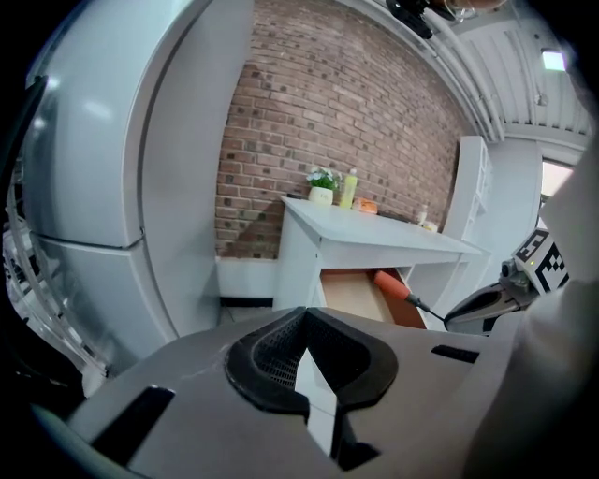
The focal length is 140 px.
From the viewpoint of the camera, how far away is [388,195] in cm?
91.3

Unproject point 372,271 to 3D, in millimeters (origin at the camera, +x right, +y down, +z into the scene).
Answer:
(254, 120, 476)

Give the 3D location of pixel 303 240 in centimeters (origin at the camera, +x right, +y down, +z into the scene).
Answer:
(0.3, 0.5, 34.1)

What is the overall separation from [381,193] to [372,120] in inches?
19.22

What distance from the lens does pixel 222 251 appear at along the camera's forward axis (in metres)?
0.75

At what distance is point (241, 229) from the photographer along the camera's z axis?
29.25 inches

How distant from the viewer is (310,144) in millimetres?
669

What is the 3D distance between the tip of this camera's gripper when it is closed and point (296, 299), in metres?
0.29

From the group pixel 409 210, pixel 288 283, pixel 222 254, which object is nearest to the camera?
pixel 288 283

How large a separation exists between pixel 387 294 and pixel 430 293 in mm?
250

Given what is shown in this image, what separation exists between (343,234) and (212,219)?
0.63m

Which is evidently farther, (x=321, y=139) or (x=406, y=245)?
(x=321, y=139)

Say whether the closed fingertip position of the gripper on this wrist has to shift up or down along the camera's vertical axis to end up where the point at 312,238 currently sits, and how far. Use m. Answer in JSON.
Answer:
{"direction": "up", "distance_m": 0.055}

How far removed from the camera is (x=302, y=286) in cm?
32.4

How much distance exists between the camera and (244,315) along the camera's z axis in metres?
0.80

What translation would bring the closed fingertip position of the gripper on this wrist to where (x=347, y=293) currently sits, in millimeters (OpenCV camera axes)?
(128, 112, 292)

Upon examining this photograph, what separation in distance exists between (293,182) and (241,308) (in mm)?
840

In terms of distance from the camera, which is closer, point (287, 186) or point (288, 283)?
point (288, 283)

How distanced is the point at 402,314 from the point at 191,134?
765 millimetres

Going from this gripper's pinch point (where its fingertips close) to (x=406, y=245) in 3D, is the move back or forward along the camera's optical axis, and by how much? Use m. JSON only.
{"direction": "forward", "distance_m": 0.110}

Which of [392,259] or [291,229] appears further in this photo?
[291,229]

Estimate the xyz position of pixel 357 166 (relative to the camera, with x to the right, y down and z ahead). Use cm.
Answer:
(33.7, -43.8, 77.9)

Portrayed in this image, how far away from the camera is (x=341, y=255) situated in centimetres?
26.2

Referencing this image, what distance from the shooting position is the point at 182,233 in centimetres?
30.9

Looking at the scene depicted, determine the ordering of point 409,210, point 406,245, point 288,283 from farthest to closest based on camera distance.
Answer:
point 409,210
point 288,283
point 406,245

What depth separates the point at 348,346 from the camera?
61 mm

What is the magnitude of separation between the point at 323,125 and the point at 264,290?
1042 mm
